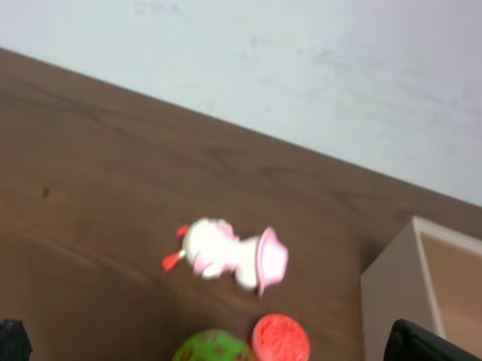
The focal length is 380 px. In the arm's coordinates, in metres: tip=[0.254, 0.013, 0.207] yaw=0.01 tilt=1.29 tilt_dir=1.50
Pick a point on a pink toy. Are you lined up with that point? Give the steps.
Pink toy: pixel (252, 257)
Where the gripper would land if lowered vertically: below the picture
Gap right in the picture ≈ 0.099 m
Gap up in the picture ≈ 0.187 m
Picture right, in the arm's axes = (cos(yaw), sin(yaw)) = (cos(0.01), sin(0.01)) = (1.000, 0.010)
Picture up, in the arm's axes = (-sin(yaw), cos(yaw)) = (-0.010, 1.000)
Move = gap right × picture right + gap up × picture up = 0.099 × (1.000, 0.010) + 0.187 × (-0.010, 1.000) = (0.097, 0.188) m
Goal = tip + move = (0.254, 0.013) + (0.097, 0.188) = (0.351, 0.201) m
Length of the move = √(0.097² + 0.188²) = 0.212 m
Lined up (within 0.02 m)? 0.212 ≥ 0.02, so no
